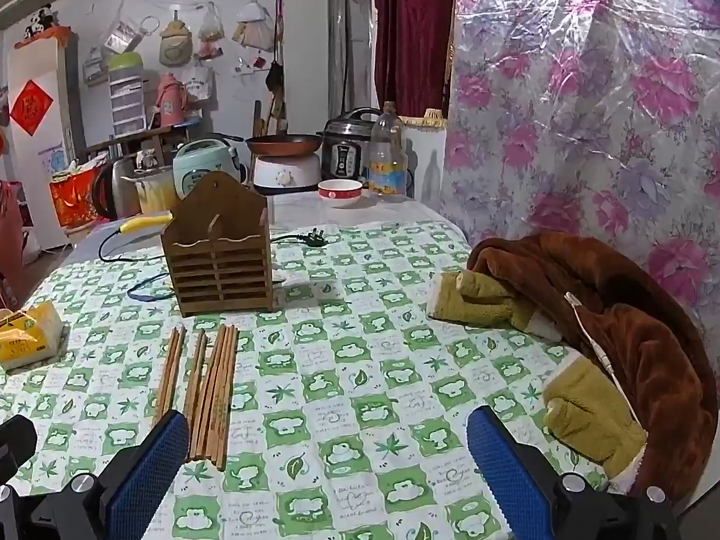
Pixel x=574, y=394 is 0.047 metres above the table.
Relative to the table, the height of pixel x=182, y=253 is 0.099 metres.
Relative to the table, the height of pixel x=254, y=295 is 0.024 metres.
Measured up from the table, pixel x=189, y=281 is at 0.056 metres.
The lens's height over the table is 0.279 metres.
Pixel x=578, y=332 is 0.022 metres above the table.
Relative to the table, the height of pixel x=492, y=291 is 0.052 metres.
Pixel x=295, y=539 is 0.000 metres above the table.
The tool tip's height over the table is 0.173 metres.
